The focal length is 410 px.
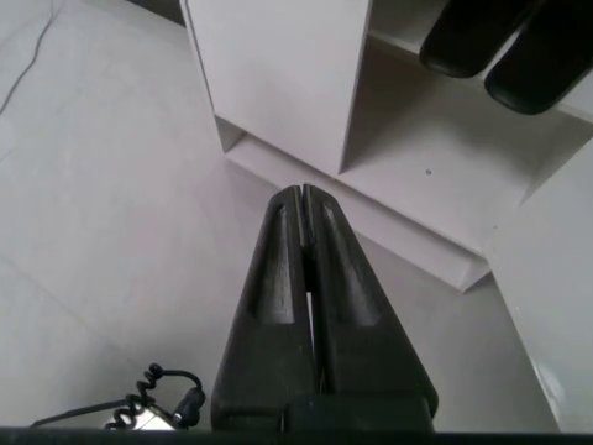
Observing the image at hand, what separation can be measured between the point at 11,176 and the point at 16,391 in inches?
20.14

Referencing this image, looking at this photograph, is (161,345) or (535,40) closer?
(535,40)

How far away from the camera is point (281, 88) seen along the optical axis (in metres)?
0.57

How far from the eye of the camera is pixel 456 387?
735 millimetres

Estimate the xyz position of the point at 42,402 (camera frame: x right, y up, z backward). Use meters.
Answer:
(-0.484, -0.343, -0.738)

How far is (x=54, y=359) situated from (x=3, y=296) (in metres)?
0.20

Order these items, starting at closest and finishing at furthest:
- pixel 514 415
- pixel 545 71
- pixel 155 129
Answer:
1. pixel 545 71
2. pixel 514 415
3. pixel 155 129

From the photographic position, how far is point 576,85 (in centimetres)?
47.9

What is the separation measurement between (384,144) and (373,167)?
0.06 meters

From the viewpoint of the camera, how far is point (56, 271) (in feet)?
2.78

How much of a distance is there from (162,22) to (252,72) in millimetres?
741

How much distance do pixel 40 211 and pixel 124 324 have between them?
35.9 centimetres

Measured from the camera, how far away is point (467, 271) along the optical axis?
0.80m

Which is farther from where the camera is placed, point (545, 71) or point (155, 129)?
point (155, 129)

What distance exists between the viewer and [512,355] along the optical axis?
0.76 metres

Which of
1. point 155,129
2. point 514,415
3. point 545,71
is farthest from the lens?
point 155,129

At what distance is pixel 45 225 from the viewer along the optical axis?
2.924 ft

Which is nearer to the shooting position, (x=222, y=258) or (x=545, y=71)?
(x=545, y=71)

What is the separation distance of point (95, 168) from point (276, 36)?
649 millimetres

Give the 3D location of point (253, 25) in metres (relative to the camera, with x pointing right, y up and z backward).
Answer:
(-0.054, 0.248, -0.502)

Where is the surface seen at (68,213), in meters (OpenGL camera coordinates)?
(-0.528, 0.022, -0.901)

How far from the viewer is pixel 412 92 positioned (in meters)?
0.82

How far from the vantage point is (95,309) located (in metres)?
0.81
